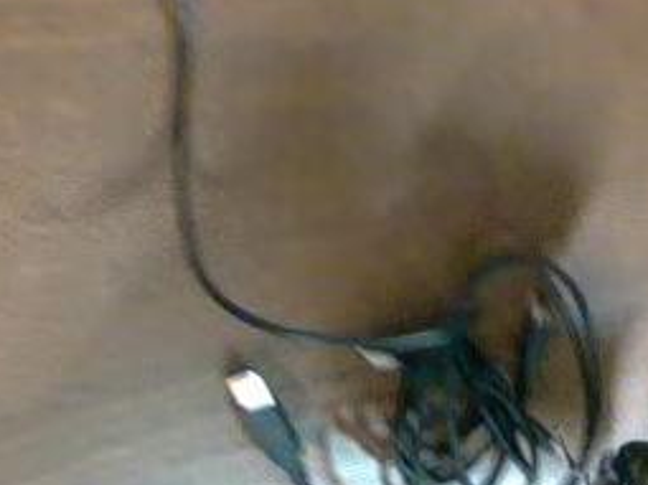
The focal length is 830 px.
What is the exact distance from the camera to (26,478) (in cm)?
28.5

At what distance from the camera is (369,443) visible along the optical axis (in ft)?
1.19

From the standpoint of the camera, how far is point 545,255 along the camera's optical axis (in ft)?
1.33

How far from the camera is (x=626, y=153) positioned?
0.43 meters

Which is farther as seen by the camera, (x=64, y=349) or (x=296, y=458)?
(x=296, y=458)

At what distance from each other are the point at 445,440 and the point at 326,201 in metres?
0.13

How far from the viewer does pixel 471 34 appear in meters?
0.37

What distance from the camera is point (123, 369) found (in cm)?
29.9

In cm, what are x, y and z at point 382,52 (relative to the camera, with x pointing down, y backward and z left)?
(-7.9, -34.2, -2.4)

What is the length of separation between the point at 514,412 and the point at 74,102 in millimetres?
247

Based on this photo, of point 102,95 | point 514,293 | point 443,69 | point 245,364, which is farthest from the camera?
point 514,293

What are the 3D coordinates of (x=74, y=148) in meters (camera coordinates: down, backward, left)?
(-0.033, -0.279, 0.087)

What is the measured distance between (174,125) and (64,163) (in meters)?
0.04

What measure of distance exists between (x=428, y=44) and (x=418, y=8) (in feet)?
0.05

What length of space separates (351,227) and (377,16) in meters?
0.09

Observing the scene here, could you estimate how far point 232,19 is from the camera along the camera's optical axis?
30.5 cm

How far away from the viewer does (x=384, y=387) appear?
1.193 ft

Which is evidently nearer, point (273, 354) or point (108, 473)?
point (108, 473)

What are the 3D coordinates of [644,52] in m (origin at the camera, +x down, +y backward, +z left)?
(-0.095, -0.425, -0.158)

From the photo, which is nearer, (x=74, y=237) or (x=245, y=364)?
(x=74, y=237)

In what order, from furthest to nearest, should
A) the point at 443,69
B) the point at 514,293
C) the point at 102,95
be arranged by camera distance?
the point at 514,293, the point at 443,69, the point at 102,95

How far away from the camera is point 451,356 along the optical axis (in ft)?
1.25

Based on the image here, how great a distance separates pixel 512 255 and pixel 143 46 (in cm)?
19.9
